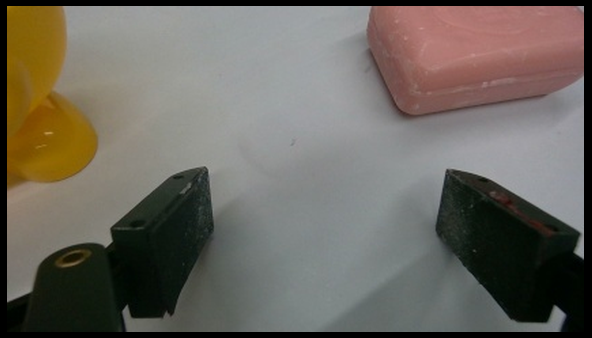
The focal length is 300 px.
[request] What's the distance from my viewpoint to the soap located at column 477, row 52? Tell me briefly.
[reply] Somewhere near 10.5 cm.
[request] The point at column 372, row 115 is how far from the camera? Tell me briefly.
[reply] 12.6 cm, roughly.
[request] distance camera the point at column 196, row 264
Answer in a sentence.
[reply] The camera is 9.6 cm from the point at column 196, row 264.
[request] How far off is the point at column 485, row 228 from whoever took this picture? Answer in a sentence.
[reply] The camera is 7.1 cm from the point at column 485, row 228.
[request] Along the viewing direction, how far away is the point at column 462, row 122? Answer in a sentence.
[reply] It's 12.4 cm away.
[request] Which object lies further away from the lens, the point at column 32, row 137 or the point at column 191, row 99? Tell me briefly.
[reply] The point at column 191, row 99.
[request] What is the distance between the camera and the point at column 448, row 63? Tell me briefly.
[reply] 10.4 cm from the camera.
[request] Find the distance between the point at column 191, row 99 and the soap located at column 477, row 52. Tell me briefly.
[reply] About 11.4 cm, straight-line.
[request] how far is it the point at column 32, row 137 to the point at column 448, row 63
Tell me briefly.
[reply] Just about 14.5 cm.
